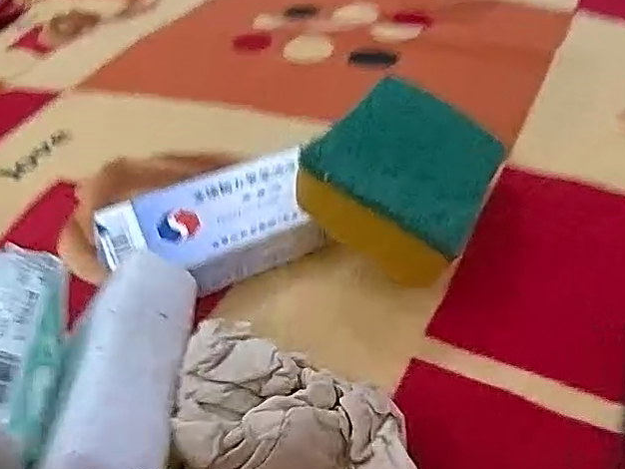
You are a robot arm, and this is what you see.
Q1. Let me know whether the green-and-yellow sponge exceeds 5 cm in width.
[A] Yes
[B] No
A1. [A]

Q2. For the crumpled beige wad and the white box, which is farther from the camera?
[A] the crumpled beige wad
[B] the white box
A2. [B]

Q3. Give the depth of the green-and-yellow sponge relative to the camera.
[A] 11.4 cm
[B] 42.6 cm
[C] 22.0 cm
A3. [C]

